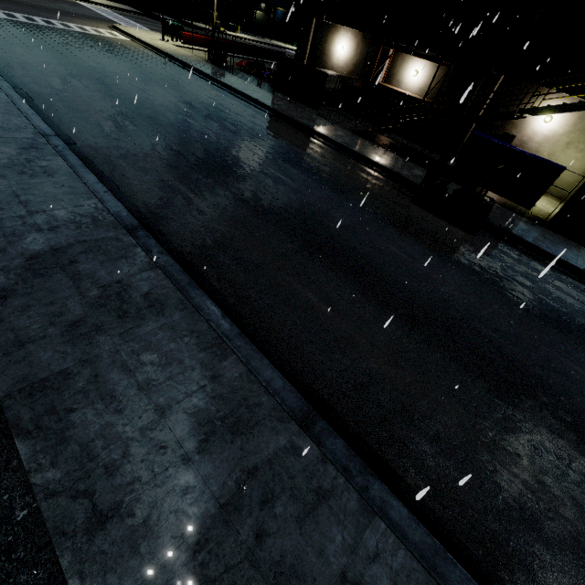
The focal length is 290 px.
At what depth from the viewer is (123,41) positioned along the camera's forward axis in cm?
2225

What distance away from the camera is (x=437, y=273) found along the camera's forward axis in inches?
321

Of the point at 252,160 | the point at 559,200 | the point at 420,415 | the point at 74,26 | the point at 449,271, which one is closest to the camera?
the point at 420,415

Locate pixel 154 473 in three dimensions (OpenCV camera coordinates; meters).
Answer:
(-1.48, 1.95, 3.16)

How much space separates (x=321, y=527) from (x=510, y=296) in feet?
26.4

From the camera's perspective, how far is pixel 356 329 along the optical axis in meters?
5.83

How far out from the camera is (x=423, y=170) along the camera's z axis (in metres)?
14.7

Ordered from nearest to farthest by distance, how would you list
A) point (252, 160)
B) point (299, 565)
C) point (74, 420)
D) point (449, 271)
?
1. point (299, 565)
2. point (74, 420)
3. point (449, 271)
4. point (252, 160)

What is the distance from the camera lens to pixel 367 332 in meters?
5.85

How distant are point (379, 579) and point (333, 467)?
3.47ft

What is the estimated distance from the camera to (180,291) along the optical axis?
5098 mm

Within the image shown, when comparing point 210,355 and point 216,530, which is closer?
point 216,530

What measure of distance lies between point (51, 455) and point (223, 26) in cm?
7256

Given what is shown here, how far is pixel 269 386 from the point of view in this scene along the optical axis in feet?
13.7

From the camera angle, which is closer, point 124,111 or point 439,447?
point 439,447

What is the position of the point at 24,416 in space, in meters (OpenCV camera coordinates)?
(-2.98, 1.38, 3.25)

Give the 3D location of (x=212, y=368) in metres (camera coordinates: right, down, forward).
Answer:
(-1.15, 1.09, 4.20)

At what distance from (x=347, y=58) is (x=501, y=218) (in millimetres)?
20269

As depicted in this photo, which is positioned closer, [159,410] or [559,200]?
[159,410]

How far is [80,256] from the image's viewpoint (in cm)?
515

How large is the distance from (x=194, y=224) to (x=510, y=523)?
7.80m

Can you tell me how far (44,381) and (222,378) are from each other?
83.1 inches

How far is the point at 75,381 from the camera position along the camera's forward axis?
3.64m
